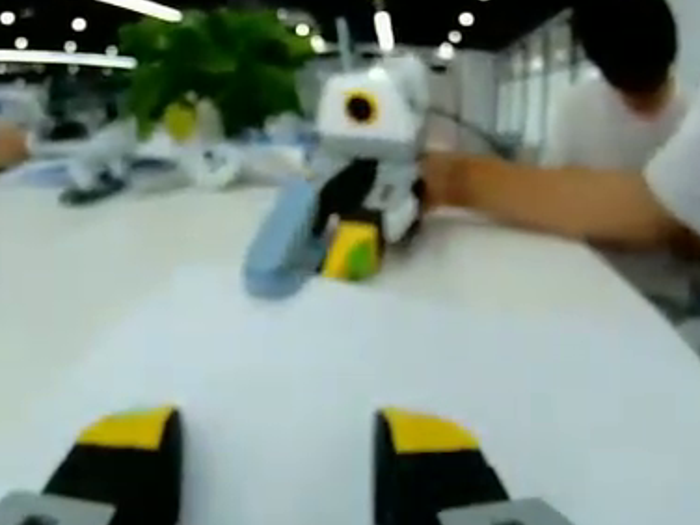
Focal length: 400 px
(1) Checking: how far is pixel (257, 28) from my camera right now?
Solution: 49.3 cm
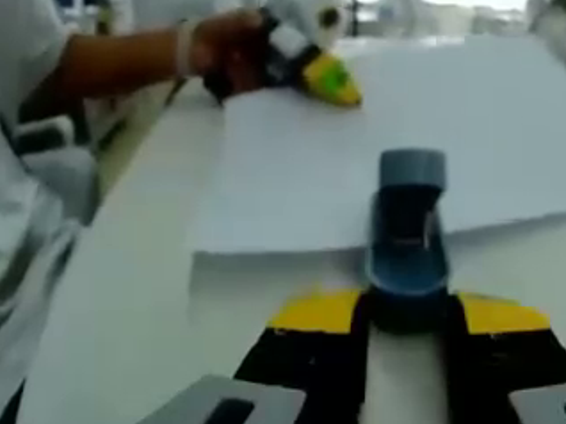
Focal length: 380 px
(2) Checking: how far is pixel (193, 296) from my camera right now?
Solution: 14.9 cm
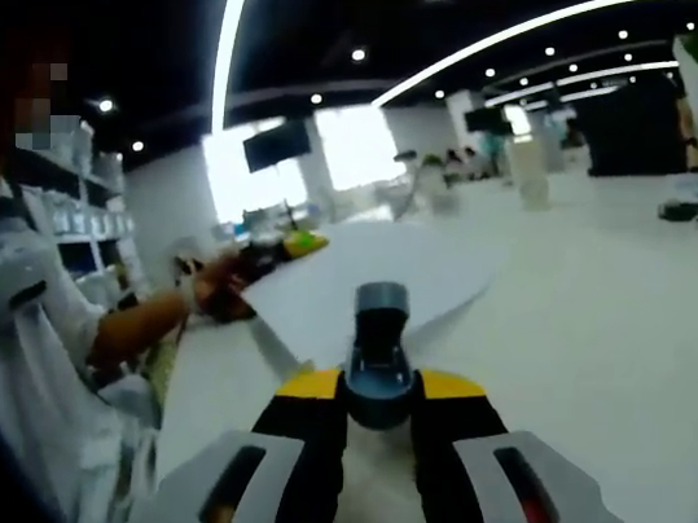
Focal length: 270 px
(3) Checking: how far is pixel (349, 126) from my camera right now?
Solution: 508.2 cm
